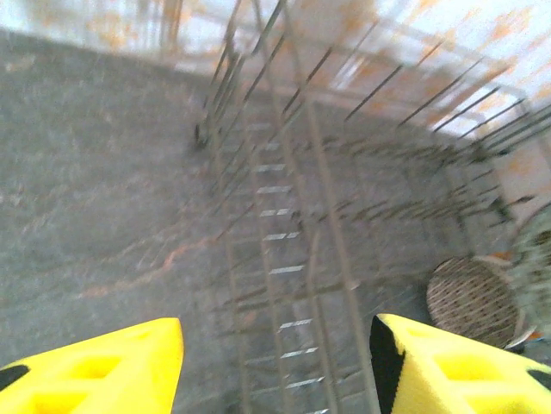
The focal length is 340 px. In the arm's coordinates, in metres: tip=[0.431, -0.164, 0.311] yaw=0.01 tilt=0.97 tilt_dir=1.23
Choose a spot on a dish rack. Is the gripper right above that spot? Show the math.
Dish rack: pixel (343, 198)
Where the gripper would land: (146, 354)
Error right in the picture ~ 0.254 m
Error up in the picture ~ 0.222 m
Picture right, in the arm's axes = (cos(yaw), sin(yaw)) = (cos(0.01), sin(0.01)) = (1.000, 0.010)
Picture up, in the arm's axes = (-sin(yaw), cos(yaw)) = (-0.010, 1.000)
Move = error right * picture right + error up * picture up = 0.254 * (1.000, 0.010) + 0.222 * (-0.010, 1.000) = (0.252, 0.225) m
New position = tip + move = (0.431, -0.164) + (0.252, 0.225) = (0.683, 0.061) m
Length of the move = sqrt(0.252**2 + 0.225**2) = 0.338 m
Lined up (within 0.02 m)? 0.338 >= 0.02, so no
